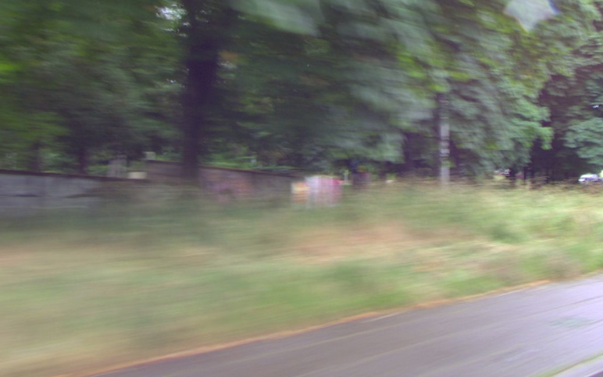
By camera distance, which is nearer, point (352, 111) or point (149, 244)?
point (149, 244)

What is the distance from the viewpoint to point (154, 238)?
7.21 metres

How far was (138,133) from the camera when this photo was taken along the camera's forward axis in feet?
84.4

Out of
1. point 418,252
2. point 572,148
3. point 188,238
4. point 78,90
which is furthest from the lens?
point 572,148

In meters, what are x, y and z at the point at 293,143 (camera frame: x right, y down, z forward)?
(-0.16, -0.79, 10.66)

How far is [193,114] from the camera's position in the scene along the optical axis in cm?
1134

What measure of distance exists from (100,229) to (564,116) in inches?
1333

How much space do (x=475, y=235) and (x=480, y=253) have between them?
3.38 feet

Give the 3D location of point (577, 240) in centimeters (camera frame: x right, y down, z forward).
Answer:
(414, 74, 879)

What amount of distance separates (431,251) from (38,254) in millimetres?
4582

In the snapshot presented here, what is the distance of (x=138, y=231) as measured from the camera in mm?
6774

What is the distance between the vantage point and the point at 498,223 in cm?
962

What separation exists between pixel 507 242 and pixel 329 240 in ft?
11.1

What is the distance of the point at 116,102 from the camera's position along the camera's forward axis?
2483 centimetres

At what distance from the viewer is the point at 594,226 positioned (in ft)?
32.4

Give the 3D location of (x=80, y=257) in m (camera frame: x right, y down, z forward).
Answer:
(-2.23, 0.67, 5.81)

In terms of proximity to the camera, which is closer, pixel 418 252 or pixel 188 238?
pixel 188 238

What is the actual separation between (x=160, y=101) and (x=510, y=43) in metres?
13.5

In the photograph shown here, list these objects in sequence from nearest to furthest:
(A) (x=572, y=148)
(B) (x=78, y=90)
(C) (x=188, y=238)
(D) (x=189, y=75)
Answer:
(C) (x=188, y=238) → (D) (x=189, y=75) → (B) (x=78, y=90) → (A) (x=572, y=148)

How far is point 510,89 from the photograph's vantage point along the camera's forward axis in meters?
27.3

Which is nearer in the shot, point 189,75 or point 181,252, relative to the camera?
point 181,252

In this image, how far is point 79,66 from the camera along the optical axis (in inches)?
783

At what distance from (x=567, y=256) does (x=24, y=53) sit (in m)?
17.0
